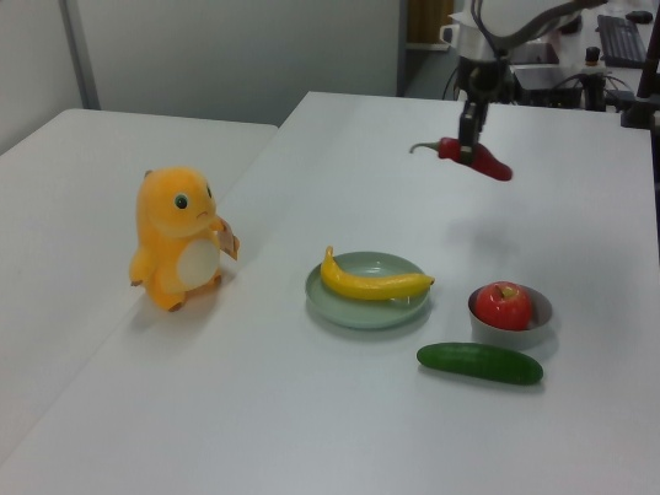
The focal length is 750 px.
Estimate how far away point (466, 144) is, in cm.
122.7
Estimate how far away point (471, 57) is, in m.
1.157
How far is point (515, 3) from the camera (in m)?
0.985
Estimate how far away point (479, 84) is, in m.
1.179
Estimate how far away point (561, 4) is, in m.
0.959
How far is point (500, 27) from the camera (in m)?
1.010
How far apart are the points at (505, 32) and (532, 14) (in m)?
0.042
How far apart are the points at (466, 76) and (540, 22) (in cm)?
20.3
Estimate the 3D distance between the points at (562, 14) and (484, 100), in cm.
27.4
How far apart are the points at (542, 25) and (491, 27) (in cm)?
6.7
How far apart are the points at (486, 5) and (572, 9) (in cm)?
11.3
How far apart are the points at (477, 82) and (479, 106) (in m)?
0.039
